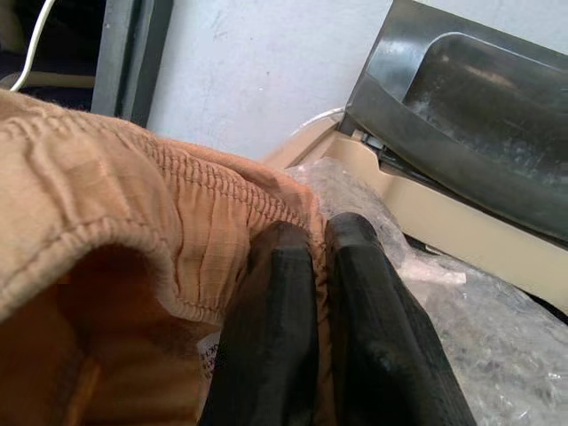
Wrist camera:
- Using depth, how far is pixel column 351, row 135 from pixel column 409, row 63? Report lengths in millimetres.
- About 103 mm, straight-line.
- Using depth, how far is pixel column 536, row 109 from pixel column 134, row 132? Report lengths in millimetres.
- About 473 mm, straight-line.
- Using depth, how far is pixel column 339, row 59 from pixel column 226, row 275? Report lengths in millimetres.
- About 585 mm, straight-line.
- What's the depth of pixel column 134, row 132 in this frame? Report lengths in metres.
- 0.076 m.
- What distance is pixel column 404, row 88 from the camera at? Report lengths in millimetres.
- Its depth is about 423 mm.
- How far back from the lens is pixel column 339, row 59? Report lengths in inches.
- I'd say 23.6 in.
